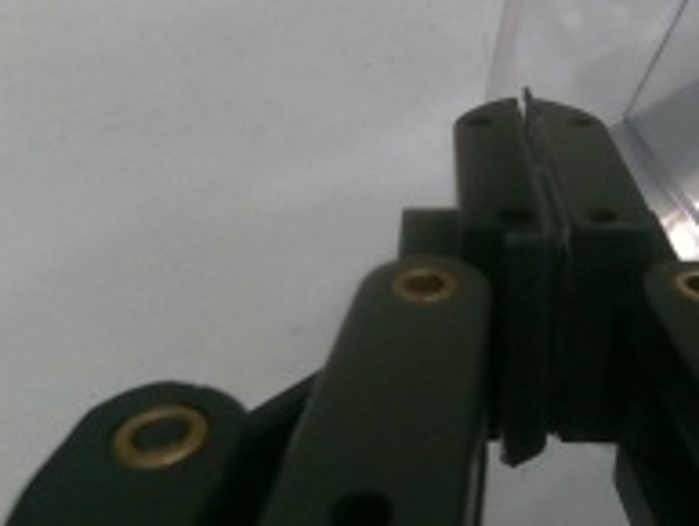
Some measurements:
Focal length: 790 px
Looking from the camera, how much further away is the spot at pixel (23, 241) than the spot at pixel (411, 437)? Use m. Answer in a sentence.

The spot at pixel (23, 241) is farther by 0.09 m.

Camera distance of the spot at pixel (570, 48)? Use m. Answer in a sentence.

The depth is 0.17 m.

How far is the spot at pixel (23, 241) away from the spot at pixel (432, 350)? Use m. Tell me briefly.

Straight line: 0.10 m.

Looking from the camera, how much further away is the spot at pixel (251, 81) than the spot at pixel (432, 350)? Use m. Answer in a sentence.

Depth difference is 0.09 m.

Need the closer of the spot at pixel (135, 128) and the spot at pixel (563, 491) to the camera. Answer in a sentence.

The spot at pixel (563, 491) is in front.

